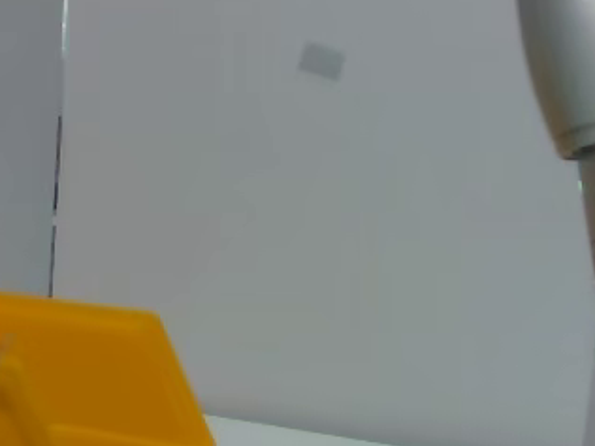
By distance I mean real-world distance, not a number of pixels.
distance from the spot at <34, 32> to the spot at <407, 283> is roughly 13 in
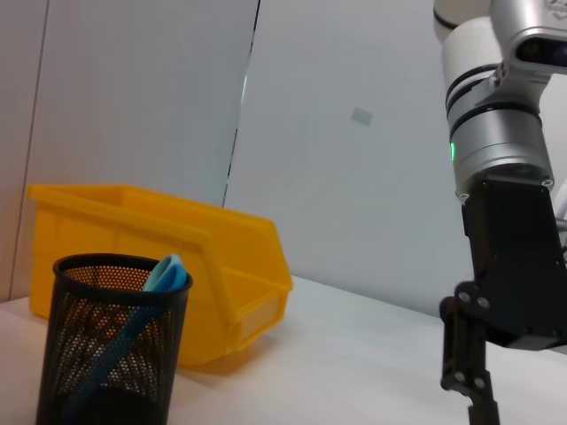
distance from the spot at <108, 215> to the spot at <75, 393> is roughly 7 in
